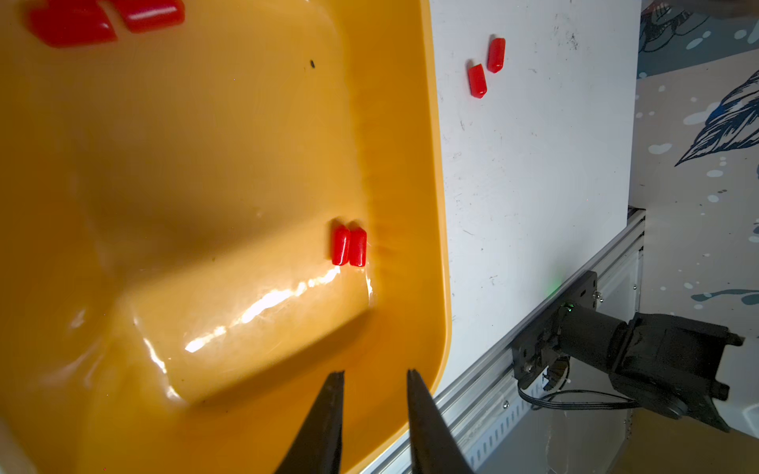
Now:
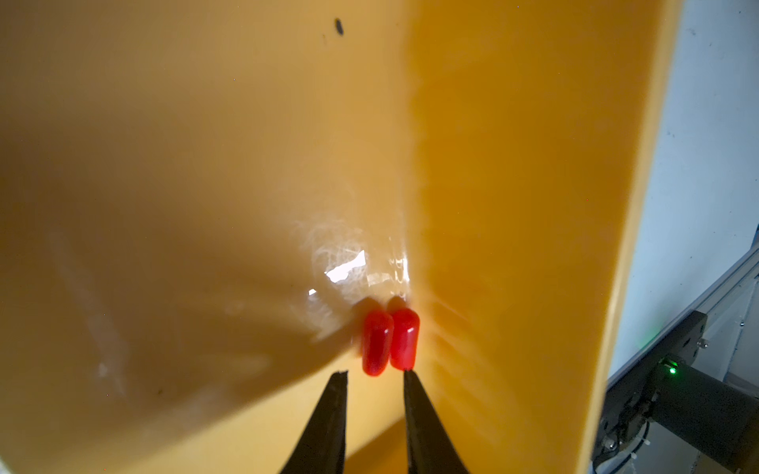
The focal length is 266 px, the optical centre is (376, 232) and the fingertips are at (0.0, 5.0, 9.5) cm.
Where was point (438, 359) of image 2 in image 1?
[381, 262]
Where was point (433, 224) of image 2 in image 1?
[370, 173]
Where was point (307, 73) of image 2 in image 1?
[296, 85]
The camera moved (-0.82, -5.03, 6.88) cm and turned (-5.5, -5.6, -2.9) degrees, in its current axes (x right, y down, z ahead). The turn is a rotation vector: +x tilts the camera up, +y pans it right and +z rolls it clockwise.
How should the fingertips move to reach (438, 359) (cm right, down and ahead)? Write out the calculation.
In image 1: (381, 262)
Lens distortion: small
Corrected for the turn = (381, 262) rotated by (5.5, 5.6, 2.9) degrees = (406, 237)
Disparity in y = 237 - 359 = -122 px
Pixels from centre = 237 - 232 = 5 px
Depth = (focal length * move down - pixels from centre * move ahead) / disparity = (266 * (-5.03) - 5 * 6.88) / (-122) = (-1337.98 - 34.4) / (-122) = -1372.38 / (-122) = 11.2 cm
Right of the camera ~ 2.6 cm
Down from the camera ~ 5.0 cm
From the fingertips = (right, down, depth) - fingertips = (2.6, 5.0, 11.2) - (0.0, 5.0, 9.5) = (2.6, 0.0, 1.7) cm
Between the fingers? no
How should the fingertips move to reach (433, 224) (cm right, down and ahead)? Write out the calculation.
In image 1: (370, 173)
Lens distortion: small, but non-square pixels can throw off triangulation
Estimated depth ~ 9.5 cm
Right of the camera = (x - centre x) * depth / focal length = (433 - 376) * 9.5 / 266 = 2.0 cm
Down from the camera = (y - centre y) * depth / focal length = (224 - 232) * 9.5 / 266 = -0.3 cm
From the fingertips = (right, down, depth) - fingertips = (2.0, -0.3, 9.5) - (0.0, 5.0, 9.5) = (2.0, -5.3, 0.0) cm
Between the fingers? no
